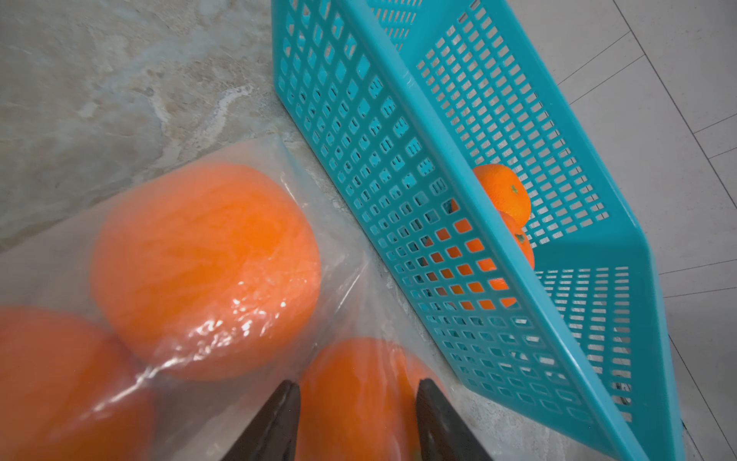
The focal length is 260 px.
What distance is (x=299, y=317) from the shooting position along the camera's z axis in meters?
0.12

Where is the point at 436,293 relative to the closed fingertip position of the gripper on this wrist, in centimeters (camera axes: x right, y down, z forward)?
(4.8, -1.7, 6.9)

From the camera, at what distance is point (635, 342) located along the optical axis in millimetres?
190

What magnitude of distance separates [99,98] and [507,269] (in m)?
0.22

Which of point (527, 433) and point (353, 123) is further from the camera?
point (527, 433)

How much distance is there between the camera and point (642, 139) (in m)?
0.39

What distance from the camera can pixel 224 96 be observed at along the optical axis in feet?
0.58

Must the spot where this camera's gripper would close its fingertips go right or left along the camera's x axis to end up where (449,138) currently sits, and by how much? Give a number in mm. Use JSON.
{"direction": "right", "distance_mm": 36}

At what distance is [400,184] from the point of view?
0.14 m

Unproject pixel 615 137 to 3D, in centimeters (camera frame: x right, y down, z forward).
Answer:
(40.5, -15.0, 40.7)

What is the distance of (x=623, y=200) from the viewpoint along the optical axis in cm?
26.2

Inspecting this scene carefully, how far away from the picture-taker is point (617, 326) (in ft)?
0.68

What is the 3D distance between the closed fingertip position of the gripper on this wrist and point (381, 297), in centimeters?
9.6

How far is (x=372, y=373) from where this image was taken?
10.2cm

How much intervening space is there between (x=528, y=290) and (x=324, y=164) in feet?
0.49

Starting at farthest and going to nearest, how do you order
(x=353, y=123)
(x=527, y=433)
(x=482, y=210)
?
(x=527, y=433)
(x=353, y=123)
(x=482, y=210)

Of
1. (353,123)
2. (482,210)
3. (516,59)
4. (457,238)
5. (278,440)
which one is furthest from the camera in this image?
(516,59)

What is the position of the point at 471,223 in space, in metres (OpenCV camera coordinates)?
(0.048, -0.006, 0.111)

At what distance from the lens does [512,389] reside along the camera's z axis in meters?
0.16

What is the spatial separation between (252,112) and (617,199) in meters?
0.35

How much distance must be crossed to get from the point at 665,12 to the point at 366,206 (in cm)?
50.4

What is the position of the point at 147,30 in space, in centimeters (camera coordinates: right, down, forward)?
(-13.4, -12.3, 16.2)

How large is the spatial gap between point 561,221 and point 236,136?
35.1 centimetres

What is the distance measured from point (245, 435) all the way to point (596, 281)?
12.73 inches

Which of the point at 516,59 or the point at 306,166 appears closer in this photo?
the point at 306,166

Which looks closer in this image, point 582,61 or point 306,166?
point 306,166

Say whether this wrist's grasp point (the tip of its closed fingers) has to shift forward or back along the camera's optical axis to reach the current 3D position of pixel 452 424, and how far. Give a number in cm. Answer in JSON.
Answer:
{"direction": "back", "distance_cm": 2.7}
